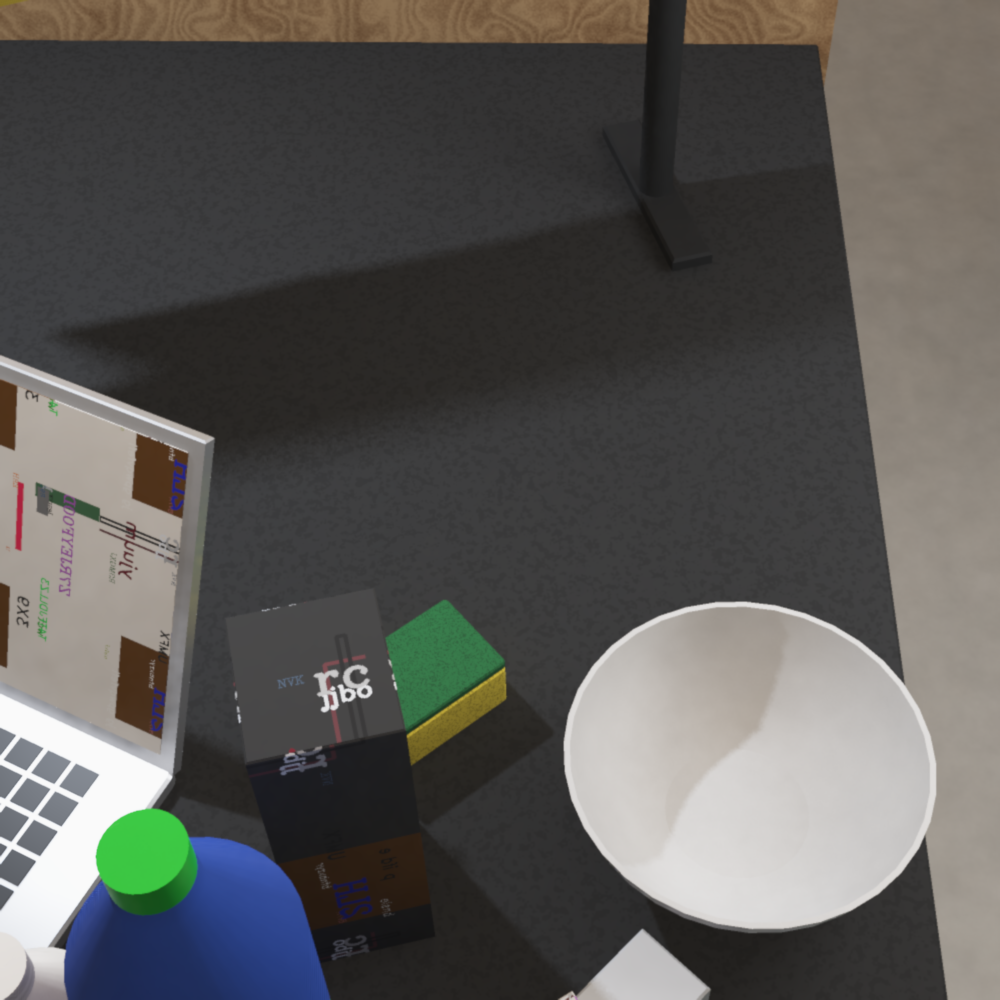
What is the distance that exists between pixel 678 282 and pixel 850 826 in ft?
1.428

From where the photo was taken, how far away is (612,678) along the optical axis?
2.764ft

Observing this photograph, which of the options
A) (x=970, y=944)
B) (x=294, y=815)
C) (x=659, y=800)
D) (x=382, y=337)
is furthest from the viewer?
(x=970, y=944)

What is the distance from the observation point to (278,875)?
1.884 feet

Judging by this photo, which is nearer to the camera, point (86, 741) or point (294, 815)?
point (294, 815)

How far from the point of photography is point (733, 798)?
2.785 feet

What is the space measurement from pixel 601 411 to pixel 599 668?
251mm

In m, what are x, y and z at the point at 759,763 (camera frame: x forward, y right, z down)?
(0.862, 0.143, 0.145)

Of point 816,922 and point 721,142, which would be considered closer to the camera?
point 816,922

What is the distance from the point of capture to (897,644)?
0.914 metres

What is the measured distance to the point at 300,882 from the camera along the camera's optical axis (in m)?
0.727

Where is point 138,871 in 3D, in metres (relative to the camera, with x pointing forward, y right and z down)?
(0.498, -0.115, 0.118)

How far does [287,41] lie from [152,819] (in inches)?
36.58

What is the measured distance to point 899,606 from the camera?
196.4cm

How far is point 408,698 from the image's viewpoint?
0.852 m

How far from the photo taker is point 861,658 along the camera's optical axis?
2.738ft

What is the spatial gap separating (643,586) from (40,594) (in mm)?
349
